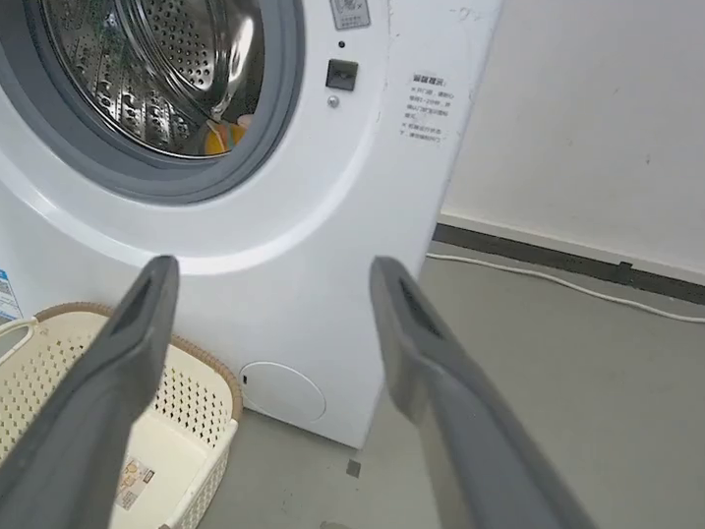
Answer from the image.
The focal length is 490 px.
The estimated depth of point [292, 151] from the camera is 42 centimeters.
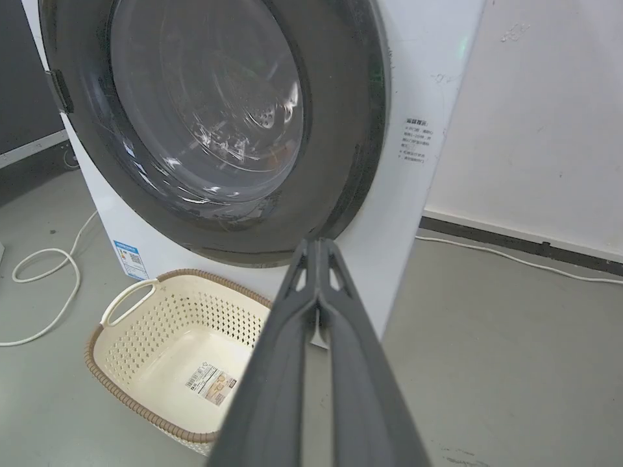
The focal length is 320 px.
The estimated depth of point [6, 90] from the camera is 93 centimeters.
